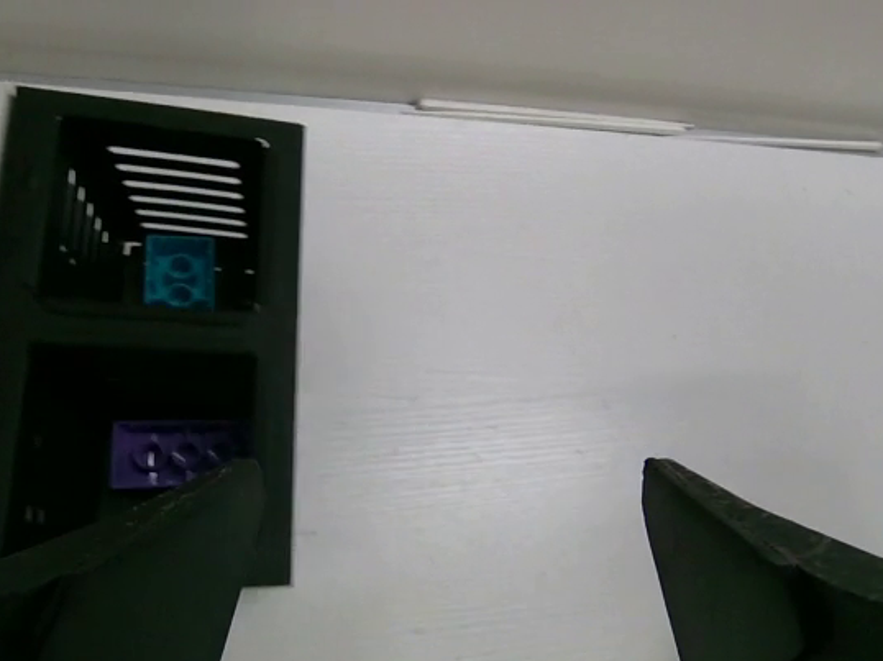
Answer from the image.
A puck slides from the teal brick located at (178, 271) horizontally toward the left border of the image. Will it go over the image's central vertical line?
No

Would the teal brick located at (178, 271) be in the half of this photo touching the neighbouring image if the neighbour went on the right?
No

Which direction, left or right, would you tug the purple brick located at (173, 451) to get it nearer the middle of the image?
Right

